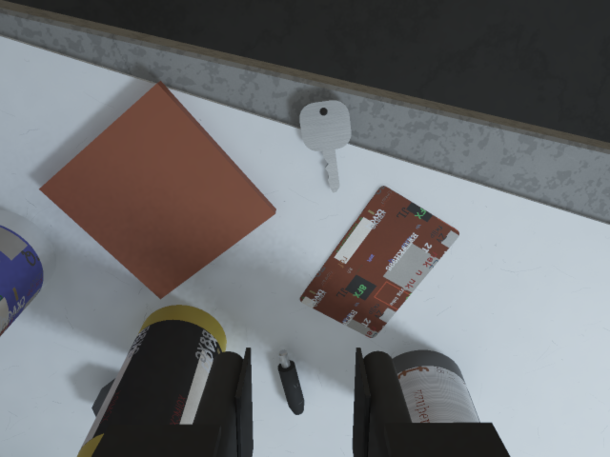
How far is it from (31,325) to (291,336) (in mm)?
155

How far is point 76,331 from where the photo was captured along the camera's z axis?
1.032 ft

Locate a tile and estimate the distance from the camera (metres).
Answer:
(159, 193), 0.268 metres

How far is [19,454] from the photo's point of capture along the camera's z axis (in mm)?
360

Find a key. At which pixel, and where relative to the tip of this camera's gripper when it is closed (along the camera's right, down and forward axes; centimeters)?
(326, 132), offset (1.1, -8.2, 15.1)

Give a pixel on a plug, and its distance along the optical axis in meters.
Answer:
(291, 384), 0.316 meters

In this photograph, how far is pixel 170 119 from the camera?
0.251 m

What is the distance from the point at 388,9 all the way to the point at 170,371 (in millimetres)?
995

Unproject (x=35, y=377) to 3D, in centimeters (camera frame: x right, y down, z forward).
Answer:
(-16.9, 9.4, 33.0)

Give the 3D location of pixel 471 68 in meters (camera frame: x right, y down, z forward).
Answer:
(0.364, -0.351, 1.111)

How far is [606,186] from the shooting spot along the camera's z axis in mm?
272

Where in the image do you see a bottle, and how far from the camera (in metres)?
(161, 372), 0.253 metres

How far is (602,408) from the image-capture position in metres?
0.337

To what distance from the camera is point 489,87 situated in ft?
3.699

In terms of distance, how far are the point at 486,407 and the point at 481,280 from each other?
0.329ft

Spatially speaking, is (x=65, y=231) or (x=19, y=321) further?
(x=19, y=321)

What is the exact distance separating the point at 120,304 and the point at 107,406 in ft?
0.253

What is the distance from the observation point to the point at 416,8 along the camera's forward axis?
1061 mm

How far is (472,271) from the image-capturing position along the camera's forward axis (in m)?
0.293

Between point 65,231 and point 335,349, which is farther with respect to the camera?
point 335,349

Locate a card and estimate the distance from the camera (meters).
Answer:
(378, 263), 0.290 meters
